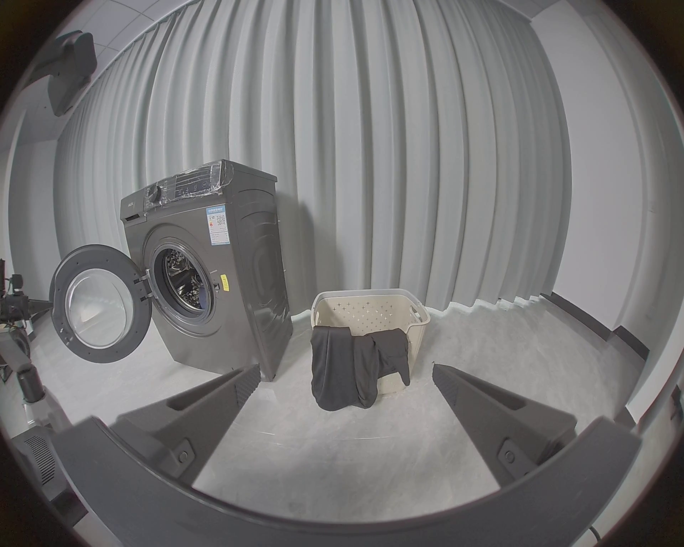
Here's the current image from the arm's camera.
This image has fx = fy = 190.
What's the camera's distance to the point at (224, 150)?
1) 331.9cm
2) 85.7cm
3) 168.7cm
2) 85.7cm
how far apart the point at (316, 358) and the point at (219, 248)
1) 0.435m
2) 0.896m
1) 0.435m
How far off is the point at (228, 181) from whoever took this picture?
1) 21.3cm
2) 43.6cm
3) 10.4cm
2) 43.6cm
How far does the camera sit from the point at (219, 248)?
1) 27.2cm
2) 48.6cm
2) 48.6cm
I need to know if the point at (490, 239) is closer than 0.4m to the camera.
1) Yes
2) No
2) No
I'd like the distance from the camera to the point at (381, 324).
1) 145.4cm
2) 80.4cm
2) 80.4cm
